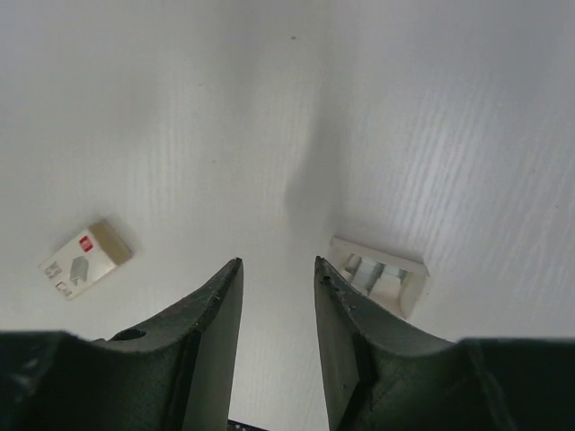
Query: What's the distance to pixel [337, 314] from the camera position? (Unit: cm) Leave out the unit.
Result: 9
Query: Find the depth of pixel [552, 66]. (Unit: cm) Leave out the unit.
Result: 15
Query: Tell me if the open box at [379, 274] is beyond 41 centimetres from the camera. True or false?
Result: false
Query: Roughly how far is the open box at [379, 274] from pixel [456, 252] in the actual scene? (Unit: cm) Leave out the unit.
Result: 4
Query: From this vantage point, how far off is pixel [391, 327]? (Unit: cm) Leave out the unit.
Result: 8
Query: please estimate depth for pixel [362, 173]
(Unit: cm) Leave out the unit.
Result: 18
